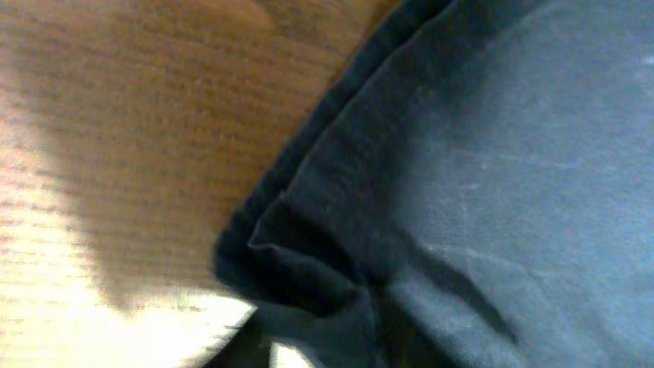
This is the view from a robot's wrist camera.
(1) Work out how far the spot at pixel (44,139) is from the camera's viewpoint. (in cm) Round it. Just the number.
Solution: 6
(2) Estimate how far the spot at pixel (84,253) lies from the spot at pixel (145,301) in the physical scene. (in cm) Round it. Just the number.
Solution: 2
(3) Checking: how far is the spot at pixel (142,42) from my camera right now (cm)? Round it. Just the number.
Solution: 6
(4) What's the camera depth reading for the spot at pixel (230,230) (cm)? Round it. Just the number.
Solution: 8
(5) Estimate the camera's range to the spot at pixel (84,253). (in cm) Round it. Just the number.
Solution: 8
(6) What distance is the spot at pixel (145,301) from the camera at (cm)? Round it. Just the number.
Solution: 9
